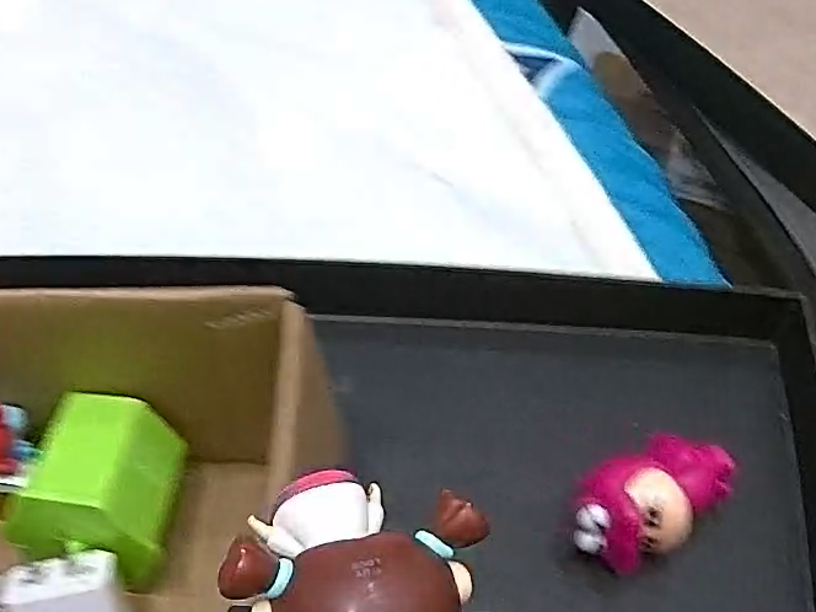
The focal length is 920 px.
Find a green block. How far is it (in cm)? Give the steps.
Location: (106, 472)
Edges: (34, 465), (172, 504)
Size in the image = √((172 - 34)² + (504 - 465)²) = 143 px
True size ≈ 4.9 cm
Distance = focal length · true size / size in the image = 920 · 4.9 / 143 = 31.5 cm
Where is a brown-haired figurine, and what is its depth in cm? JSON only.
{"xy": [359, 606], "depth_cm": 12.6}
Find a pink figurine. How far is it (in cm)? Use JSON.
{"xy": [639, 506], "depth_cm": 30.5}
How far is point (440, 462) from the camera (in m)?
0.35
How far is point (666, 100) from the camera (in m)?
0.53
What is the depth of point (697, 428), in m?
0.36
